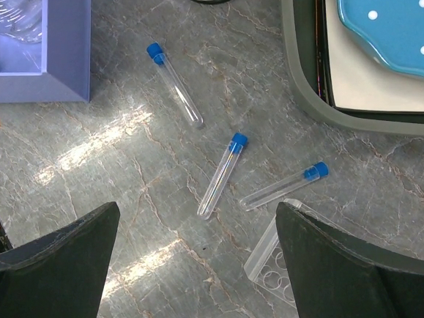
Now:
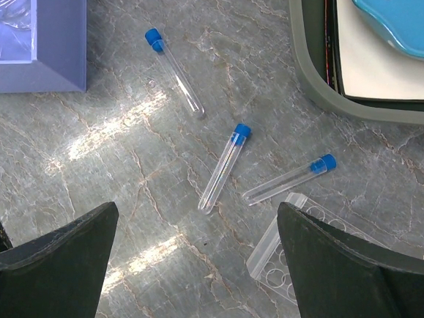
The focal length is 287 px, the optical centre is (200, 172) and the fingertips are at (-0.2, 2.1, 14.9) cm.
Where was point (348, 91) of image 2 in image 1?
[338, 103]
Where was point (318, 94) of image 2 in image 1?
[311, 106]
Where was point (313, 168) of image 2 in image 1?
[306, 175]
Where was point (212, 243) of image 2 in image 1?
[211, 248]
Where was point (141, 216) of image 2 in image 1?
[142, 222]
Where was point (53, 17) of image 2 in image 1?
[61, 32]
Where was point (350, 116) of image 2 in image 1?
[340, 126]
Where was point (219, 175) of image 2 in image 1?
[217, 181]
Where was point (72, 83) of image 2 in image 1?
[77, 94]
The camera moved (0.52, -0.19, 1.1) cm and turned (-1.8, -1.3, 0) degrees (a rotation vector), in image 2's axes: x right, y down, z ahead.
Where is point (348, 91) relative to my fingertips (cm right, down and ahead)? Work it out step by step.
Same point in image 1: (338, 103)
Lens distortion: small
Without the rotation = (338, 103) rotated by (1.8, 1.3, 0) degrees = (347, 93)
Disparity in y = 93 - 91 = 2 px, too small to triangulate
Estimated depth: about 21.2 cm
Right of the camera: about 11.1 cm
Down from the camera: about -6.0 cm
Offset = (right, down, depth) - fingertips = (11.1, -6.0, 21.2) - (-0.2, 2.1, 14.9) = (11.3, -8.1, 6.3) cm
Is that point where the fingertips would close? no
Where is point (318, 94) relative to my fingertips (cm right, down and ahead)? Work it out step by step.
Same point in image 1: (311, 106)
Lens distortion: small
Without the rotation = (311, 106) rotated by (1.8, 1.3, 0) degrees = (319, 96)
Disparity in y = 96 - 94 = 2 px, too small to triangulate
Estimated depth: about 19.3 cm
Right of the camera: about 8.1 cm
Down from the camera: about -5.2 cm
Offset = (right, down, depth) - fingertips = (8.1, -5.2, 19.3) - (-0.2, 2.1, 14.9) = (8.3, -7.3, 4.4) cm
Is that point where the fingertips would close? no
